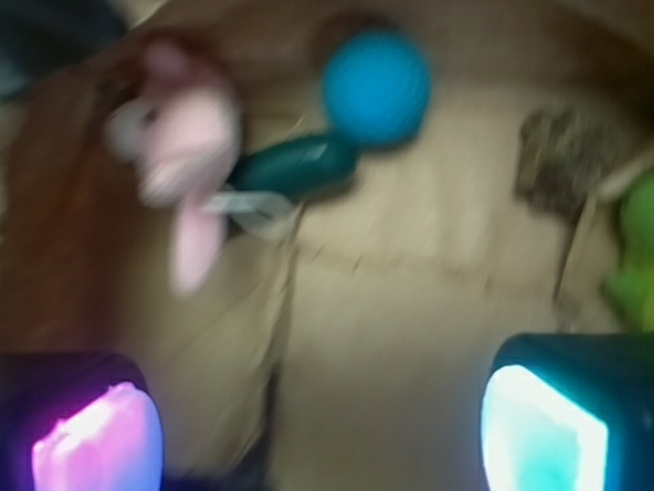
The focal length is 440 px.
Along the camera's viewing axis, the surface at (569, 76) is 172 millimeters out.
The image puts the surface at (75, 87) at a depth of 155 millimeters.
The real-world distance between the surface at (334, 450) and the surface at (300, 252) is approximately 80 millimeters.
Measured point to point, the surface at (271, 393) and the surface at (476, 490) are 88 millimeters apart.
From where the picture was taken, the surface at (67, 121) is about 158 millimeters away.
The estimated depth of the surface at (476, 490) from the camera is 169 millimeters.
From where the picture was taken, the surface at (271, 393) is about 176 millimeters away.
